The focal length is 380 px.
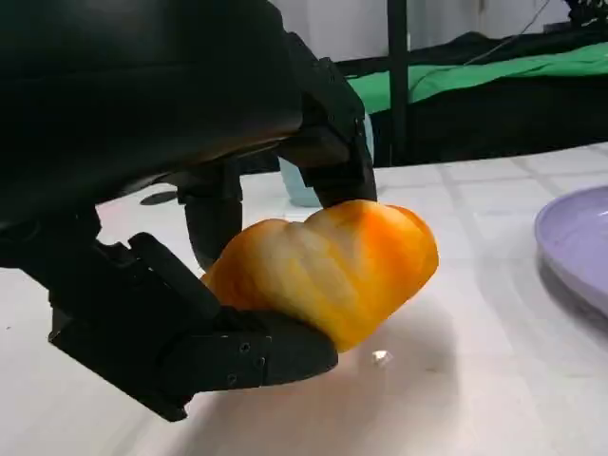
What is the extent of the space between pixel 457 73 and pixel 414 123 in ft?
0.372

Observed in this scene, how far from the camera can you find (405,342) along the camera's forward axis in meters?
0.193

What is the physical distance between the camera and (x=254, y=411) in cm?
16.6

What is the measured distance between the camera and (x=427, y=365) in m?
0.177

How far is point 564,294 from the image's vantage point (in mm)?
208

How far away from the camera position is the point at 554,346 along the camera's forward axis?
6.87 inches

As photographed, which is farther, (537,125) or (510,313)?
(537,125)

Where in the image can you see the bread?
(328,267)

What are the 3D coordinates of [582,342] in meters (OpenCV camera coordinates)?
(0.129, 0.053, 0.174)

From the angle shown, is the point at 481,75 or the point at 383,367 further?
the point at 481,75

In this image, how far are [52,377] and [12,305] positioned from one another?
130 mm

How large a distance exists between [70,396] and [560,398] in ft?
0.756

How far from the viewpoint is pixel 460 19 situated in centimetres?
156.7

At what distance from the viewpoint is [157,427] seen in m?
0.166

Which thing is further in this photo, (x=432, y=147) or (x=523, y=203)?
(x=432, y=147)

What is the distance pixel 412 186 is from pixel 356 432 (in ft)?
1.037

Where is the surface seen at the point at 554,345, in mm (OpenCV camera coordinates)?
(116, 55, 175)

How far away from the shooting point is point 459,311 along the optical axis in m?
0.210
